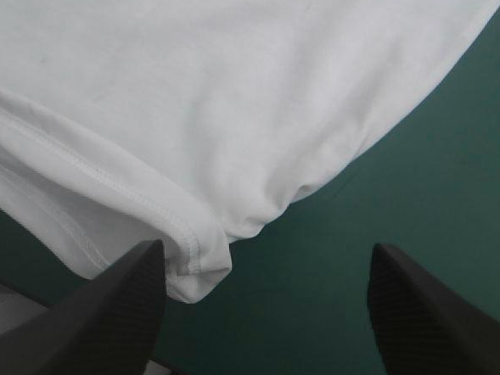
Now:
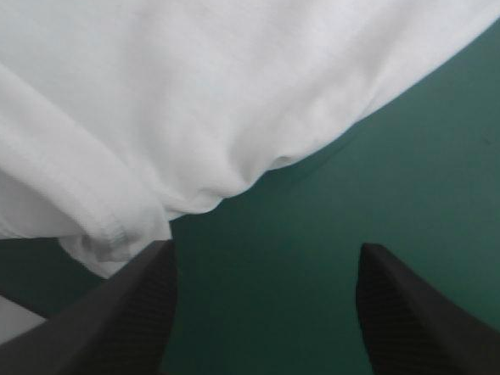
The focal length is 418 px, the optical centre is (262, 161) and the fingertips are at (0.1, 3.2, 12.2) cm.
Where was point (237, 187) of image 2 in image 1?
[273, 214]
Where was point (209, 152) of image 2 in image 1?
[249, 191]
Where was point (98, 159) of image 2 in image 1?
[177, 195]
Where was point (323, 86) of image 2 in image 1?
[327, 134]
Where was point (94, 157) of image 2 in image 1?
[175, 193]
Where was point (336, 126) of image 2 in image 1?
[341, 160]
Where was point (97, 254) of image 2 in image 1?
[176, 265]
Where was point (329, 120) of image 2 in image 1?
[335, 156]
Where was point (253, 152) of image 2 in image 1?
[282, 186]
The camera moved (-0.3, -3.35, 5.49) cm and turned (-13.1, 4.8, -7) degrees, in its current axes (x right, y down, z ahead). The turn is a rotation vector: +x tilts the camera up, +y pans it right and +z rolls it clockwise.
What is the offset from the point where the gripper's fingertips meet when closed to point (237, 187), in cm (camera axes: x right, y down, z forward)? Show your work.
Same point in image 1: (273, 214)
Lens distortion: small
Corrected for the turn = (273, 214) rotated by (13.1, -4.8, 7) degrees = (237, 117)
Disparity in y = 117 − 187 = -70 px
Pixels from centre = 117 − 161 = -44 px
Depth = (focal length × move down − pixels from centre × move ahead) ÷ disparity = (418 × (-3.35) − (-44) × 5.49) ÷ (-70) = (-1400.3 − (-241.56)) ÷ (-70) = -1158.74 ÷ (-70) = 16.6 cm
Right of the camera = (x − centre x) × depth ÷ focal length = (237 − 262) × 16.6 ÷ 418 = -1.0 cm
Down from the camera = (y − centre y) × depth ÷ focal length = (187 − 161) × 16.6 ÷ 418 = 1.0 cm
Offset = (right, down, depth) − fingertips = (-1.0, 1.0, 16.6) − (0.1, 3.2, 12.2) = (-1.1, -2.2, 4.4) cm
Between the fingers? no
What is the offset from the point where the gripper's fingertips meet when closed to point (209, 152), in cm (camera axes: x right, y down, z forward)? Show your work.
Same point in image 1: (249, 191)
Lens distortion: small
Corrected for the turn = (249, 191) rotated by (13.1, -4.8, 7) degrees = (216, 91)
Disparity in y = 91 − 152 = -61 px
Pixels from centre = 91 − 161 = -70 px
Depth = (focal length × move down − pixels from centre × move ahead) ÷ disparity = (418 × (-3.35) − (-70) × 5.49) ÷ (-61) = (-1400.3 − (-384.3)) ÷ (-61) = -1016 ÷ (-61) = 16.7 cm
Right of the camera = (x − centre x) × depth ÷ focal length = (209 − 262) × 16.7 ÷ 418 = -2.1 cm
Down from the camera = (y − centre y) × depth ÷ focal length = (152 − 161) × 16.7 ÷ 418 = -0.4 cm
Offset = (right, down, depth) − fingertips = (-2.1, -0.4, 16.7) − (0.1, 3.2, 12.2) = (-2.2, -3.6, 4.5) cm
Between the fingers? no
